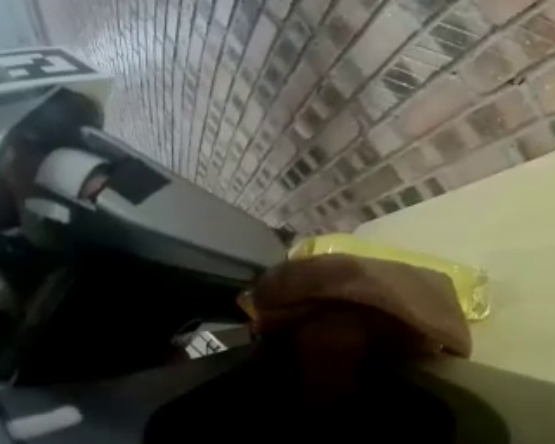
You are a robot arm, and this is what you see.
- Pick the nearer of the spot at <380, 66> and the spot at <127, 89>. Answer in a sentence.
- I'd say the spot at <380, 66>.
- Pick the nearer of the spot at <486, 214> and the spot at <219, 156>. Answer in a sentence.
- I'd say the spot at <486, 214>.
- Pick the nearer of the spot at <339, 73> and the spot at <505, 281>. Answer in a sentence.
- I'd say the spot at <505, 281>.
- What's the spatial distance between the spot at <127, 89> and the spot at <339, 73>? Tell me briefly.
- Straight line: 1308 mm.
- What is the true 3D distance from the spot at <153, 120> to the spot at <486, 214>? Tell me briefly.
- About 1384 mm, straight-line.
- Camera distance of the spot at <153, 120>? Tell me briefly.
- About 1218 mm.
